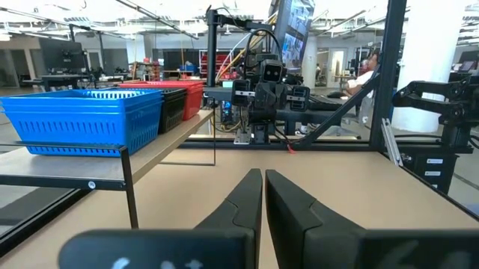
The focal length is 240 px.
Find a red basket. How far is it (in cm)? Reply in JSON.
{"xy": [193, 86], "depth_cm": 51.3}
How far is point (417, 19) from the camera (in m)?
2.78
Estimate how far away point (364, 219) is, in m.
0.43
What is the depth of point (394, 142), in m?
0.68
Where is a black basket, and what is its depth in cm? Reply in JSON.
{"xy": [174, 94], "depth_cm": 41.4}
